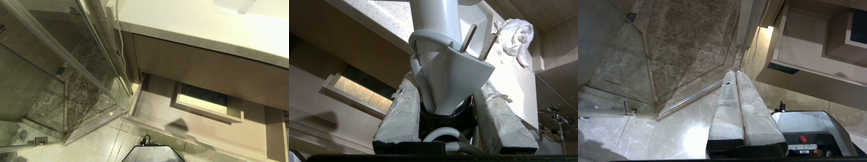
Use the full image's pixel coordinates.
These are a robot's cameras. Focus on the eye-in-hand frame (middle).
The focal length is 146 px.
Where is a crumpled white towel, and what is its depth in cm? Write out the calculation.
Position in the image: (515, 38)
Endpoints: (508, 62), (515, 18)
Apparent size = sqrt((515 - 508)^2 + (62 - 18)^2) = 45 px
Real size ≈ 17.5 cm
Distance = focal length * real size / apparent size = 146 * 17.5 / 45 = 56.8 cm
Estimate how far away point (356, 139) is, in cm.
69.9
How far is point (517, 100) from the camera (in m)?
0.511
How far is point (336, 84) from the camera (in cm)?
73.1
